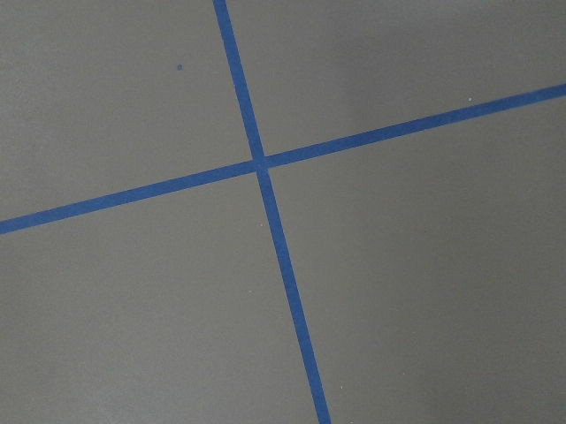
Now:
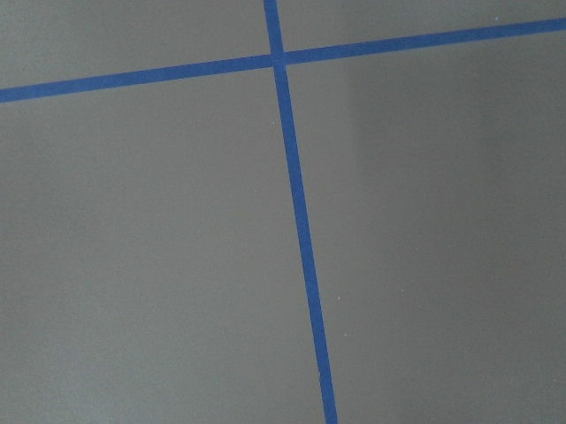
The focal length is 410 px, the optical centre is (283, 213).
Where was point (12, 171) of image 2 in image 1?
[19, 296]
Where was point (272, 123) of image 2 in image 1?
[260, 224]
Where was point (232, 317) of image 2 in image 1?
[239, 414]
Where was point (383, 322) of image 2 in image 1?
[388, 406]
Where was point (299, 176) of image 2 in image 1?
[291, 272]
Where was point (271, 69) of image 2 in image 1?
[254, 173]
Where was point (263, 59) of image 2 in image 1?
[245, 166]
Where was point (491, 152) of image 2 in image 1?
[478, 229]
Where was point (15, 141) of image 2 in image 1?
[19, 267]
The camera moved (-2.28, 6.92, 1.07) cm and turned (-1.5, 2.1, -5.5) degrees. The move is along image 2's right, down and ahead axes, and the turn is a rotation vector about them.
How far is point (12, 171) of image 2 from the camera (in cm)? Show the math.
Same point in image 1: (19, 296)
Lens distortion: small
Without the rotation = (19, 296) rotated by (1.5, -2.1, 5.5) degrees = (-8, 260)
Shift in y = 260 - 171 = 89 px
Pixels from centre = 260 - 213 = 47 px
Depth = (focal length * move down - pixels from centre * move ahead) / shift = (410 * 6.92 - 47 * 1.07) / 89 = (2837.2 - 50.29) / 89 = 2786.91 / 89 = 31.3 cm
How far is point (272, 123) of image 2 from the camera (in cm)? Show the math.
Same point in image 1: (260, 224)
Lens distortion: small
Without the rotation = (260, 224) rotated by (1.5, -2.1, 5.5) degrees = (244, 210)
Shift in y = 210 - 123 = 87 px
Pixels from centre = 210 - 213 = -3 px
Depth = (focal length * move down - pixels from centre * move ahead) / shift = (410 * 6.92 - (-3) * 1.07) / 87 = (2837.2 - (-3.21)) / 87 = 2840.41 / 87 = 32.6 cm
